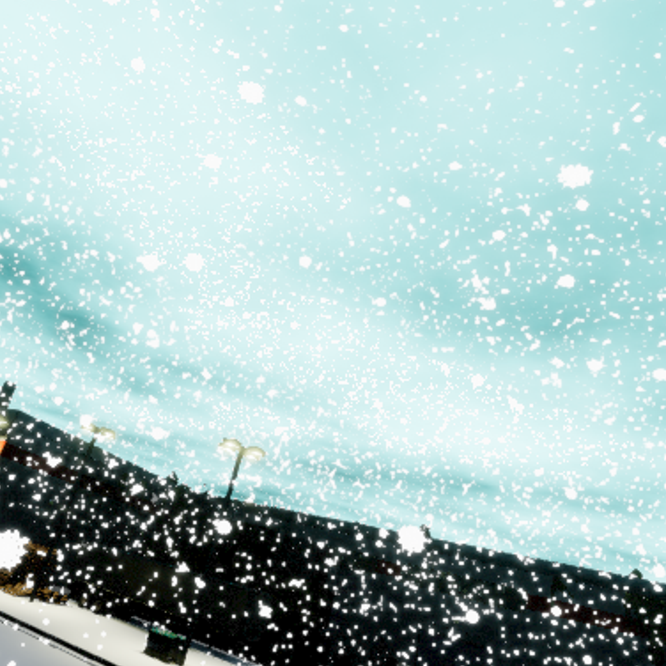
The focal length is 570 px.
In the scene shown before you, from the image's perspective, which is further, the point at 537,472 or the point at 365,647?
the point at 365,647

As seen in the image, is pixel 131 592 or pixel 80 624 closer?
pixel 80 624

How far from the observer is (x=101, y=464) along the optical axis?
46086 mm

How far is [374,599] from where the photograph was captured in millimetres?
45004

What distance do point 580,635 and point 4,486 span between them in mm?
40666

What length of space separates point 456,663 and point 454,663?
13 cm

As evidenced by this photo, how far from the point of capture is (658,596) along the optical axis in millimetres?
38922

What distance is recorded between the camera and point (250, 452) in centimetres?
2744

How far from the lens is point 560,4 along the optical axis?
30.8 feet

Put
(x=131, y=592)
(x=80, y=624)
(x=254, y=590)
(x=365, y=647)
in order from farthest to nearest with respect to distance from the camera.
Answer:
1. (x=365, y=647)
2. (x=131, y=592)
3. (x=254, y=590)
4. (x=80, y=624)

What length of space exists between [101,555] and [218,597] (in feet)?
34.9

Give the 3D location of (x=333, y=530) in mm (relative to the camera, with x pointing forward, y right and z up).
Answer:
(48717, -342, -17079)

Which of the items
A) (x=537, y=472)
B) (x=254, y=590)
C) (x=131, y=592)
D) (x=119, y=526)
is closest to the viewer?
(x=537, y=472)

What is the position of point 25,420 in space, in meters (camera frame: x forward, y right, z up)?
(39.32, -23.11, -6.66)

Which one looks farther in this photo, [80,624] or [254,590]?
[254,590]

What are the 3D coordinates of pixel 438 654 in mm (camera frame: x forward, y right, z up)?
(41931, 7181, -23325)

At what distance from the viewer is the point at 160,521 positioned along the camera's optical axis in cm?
5224

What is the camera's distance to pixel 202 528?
41212mm

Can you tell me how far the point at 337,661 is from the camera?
4374 cm

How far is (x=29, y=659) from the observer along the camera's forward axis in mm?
17469

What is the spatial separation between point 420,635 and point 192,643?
58.0 ft

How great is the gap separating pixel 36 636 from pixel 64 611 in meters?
8.57

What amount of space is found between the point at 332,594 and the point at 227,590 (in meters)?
9.76
